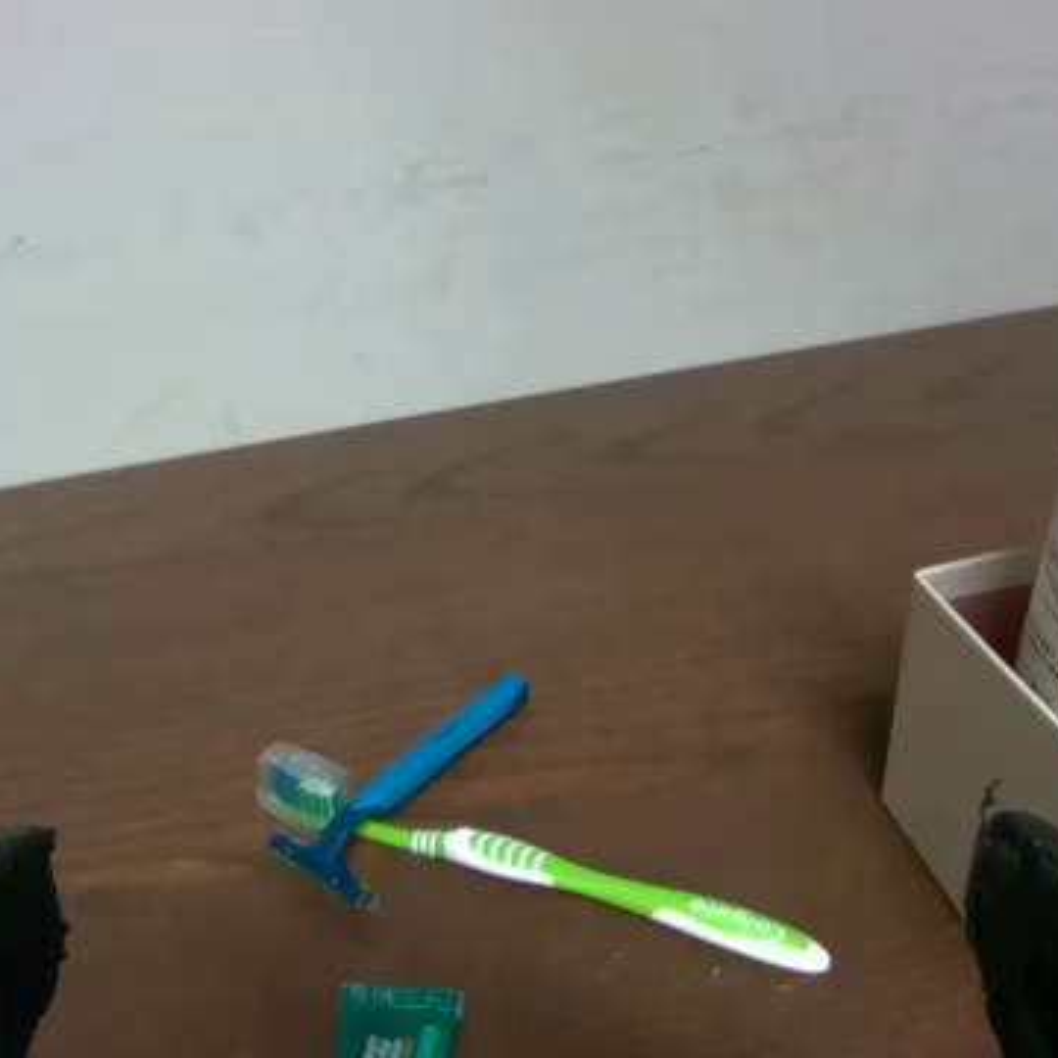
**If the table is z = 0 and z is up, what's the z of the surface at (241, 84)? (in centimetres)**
20.7 centimetres.

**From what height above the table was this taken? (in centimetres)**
25.1 centimetres.

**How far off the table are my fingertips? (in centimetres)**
17.4 centimetres.

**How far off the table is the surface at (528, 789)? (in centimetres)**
0.0 centimetres.

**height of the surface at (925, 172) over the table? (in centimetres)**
10.6 centimetres.

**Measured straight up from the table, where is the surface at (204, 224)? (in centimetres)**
13.9 centimetres.

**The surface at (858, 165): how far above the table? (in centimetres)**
11.7 centimetres.

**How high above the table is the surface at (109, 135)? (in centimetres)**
19.1 centimetres.

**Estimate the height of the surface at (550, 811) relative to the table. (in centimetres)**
0.0 centimetres.

